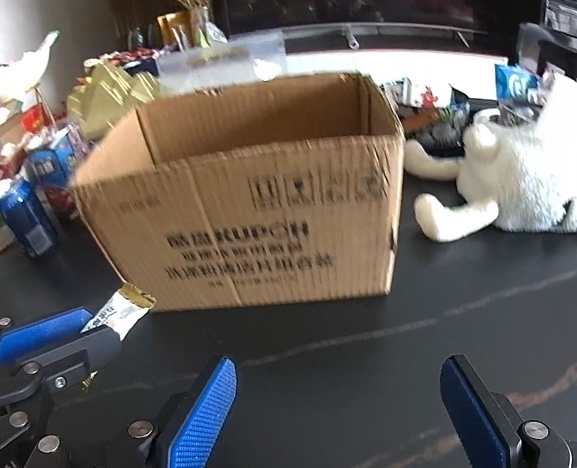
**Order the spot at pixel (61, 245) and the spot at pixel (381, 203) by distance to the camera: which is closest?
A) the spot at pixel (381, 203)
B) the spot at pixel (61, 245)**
A

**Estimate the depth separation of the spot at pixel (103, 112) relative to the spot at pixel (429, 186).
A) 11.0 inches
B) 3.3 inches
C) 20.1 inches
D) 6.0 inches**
B

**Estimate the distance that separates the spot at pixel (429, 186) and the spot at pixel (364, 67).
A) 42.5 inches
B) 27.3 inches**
A

